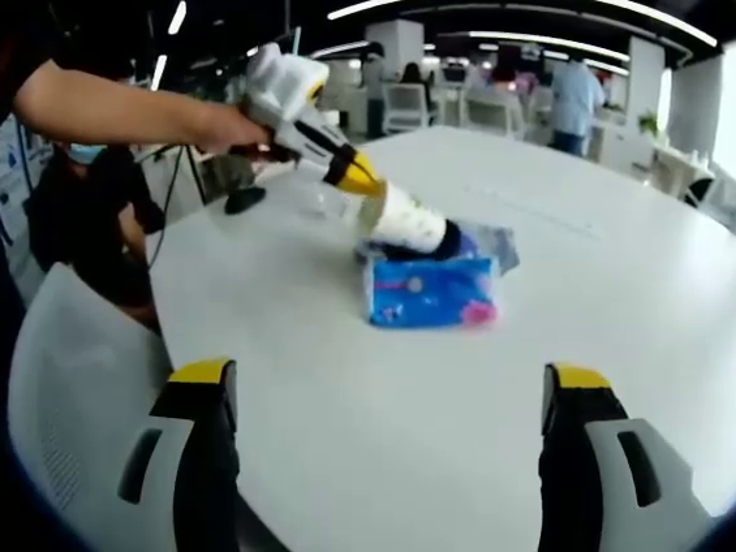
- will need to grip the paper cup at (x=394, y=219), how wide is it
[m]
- Around 0.054 meters
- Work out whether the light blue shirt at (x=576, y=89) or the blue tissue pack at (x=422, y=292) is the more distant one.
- The light blue shirt
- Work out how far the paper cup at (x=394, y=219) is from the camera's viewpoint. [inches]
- Around 11.0 inches
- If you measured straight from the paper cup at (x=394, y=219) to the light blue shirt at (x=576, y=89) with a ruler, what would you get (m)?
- Around 2.581 meters
